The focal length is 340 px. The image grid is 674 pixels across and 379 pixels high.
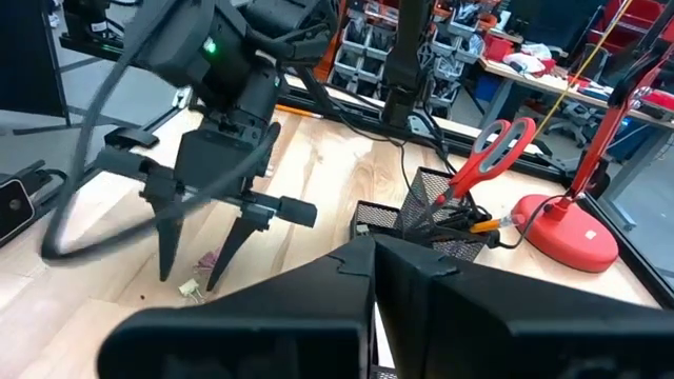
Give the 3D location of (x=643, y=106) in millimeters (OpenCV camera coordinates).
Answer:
(1836, -500, 2023)

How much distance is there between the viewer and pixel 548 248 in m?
0.46

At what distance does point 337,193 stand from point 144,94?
6.951 feet

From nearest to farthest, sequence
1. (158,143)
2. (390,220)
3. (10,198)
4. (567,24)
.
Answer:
(10,198) → (390,220) → (158,143) → (567,24)

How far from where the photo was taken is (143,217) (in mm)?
347

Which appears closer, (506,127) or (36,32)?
(506,127)

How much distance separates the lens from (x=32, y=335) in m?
0.24

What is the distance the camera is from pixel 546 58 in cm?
216.4

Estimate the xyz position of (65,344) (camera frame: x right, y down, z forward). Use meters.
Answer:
(-0.193, 0.109, 0.238)

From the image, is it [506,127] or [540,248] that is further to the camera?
[540,248]

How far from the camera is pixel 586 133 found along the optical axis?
3.34 m

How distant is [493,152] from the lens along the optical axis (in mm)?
331

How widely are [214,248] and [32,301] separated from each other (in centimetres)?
13.9

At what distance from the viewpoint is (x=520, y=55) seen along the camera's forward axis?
208.5 cm

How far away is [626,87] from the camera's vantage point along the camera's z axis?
0.952ft

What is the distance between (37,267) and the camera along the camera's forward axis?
0.908 ft

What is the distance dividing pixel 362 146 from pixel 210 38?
38.1 cm

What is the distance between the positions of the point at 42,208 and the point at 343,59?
6.541 feet

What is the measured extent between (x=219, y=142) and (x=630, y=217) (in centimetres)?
309.6

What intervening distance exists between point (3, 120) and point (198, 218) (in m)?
2.00

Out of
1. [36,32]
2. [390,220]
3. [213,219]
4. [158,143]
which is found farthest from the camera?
[36,32]

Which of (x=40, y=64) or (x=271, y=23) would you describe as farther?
(x=40, y=64)

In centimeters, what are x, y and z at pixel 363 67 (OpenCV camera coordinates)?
(15.5, -75.2, 209.1)
